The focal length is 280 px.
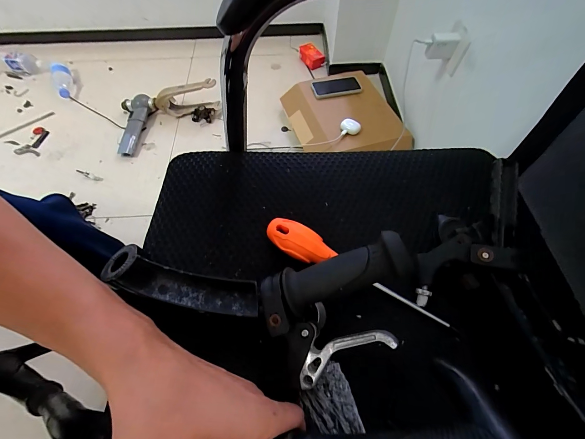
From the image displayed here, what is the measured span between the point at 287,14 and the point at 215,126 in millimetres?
590

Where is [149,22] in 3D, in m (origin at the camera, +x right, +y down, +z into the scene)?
(-0.606, -0.837, 1.205)

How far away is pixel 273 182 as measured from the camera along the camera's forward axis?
33.2cm

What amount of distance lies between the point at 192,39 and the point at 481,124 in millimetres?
1173

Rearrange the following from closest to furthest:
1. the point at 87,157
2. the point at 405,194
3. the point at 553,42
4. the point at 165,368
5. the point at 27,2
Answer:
the point at 165,368, the point at 405,194, the point at 553,42, the point at 87,157, the point at 27,2

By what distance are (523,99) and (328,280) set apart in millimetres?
702

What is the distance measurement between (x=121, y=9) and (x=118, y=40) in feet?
0.395

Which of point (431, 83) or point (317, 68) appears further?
point (317, 68)

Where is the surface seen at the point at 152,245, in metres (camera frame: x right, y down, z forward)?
(-0.147, 0.027, 0.300)

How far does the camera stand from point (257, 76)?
45.31 inches

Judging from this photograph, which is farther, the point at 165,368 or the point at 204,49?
the point at 204,49

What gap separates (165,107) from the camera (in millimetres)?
1026

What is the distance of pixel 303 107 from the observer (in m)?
0.976

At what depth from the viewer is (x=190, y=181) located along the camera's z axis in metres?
0.334

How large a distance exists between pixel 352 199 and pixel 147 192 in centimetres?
81.3

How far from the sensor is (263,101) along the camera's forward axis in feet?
3.464

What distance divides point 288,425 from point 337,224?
0.185 m

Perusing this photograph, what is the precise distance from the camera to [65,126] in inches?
40.38

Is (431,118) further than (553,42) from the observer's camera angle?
Yes

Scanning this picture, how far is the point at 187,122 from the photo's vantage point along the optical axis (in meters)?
1.040

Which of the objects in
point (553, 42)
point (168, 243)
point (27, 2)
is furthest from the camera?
point (27, 2)

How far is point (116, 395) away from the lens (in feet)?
0.500

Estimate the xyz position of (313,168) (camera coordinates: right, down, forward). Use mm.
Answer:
(26, -62, 347)
